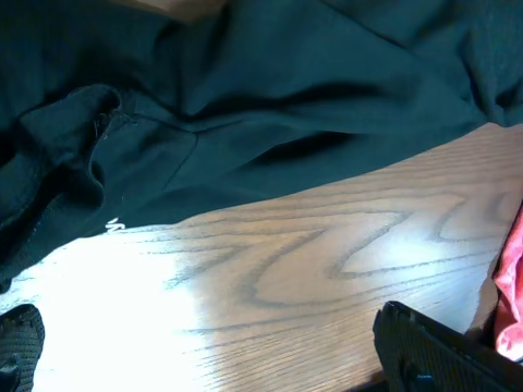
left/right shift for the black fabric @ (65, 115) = left 0.07 m
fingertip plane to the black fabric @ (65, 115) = 0.11 m
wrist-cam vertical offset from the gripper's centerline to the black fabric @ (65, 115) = up 0.03 m
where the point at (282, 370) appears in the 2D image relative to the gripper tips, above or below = below
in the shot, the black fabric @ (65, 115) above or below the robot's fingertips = above
